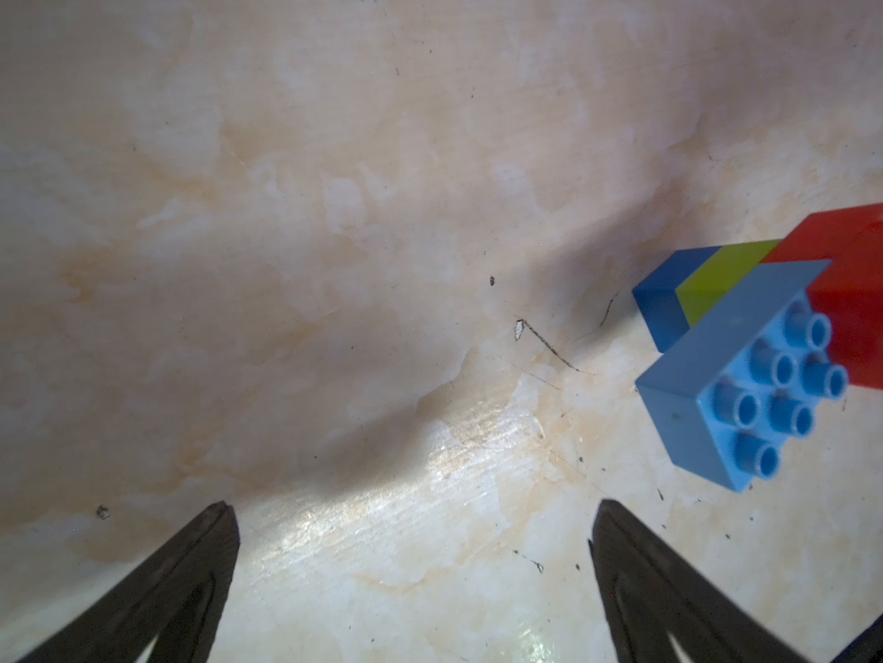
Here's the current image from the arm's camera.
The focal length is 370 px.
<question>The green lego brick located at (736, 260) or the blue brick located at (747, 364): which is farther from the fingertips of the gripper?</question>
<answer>the green lego brick</answer>
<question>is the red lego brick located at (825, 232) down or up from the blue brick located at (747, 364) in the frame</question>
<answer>up</answer>
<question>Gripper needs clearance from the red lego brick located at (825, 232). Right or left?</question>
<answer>left</answer>
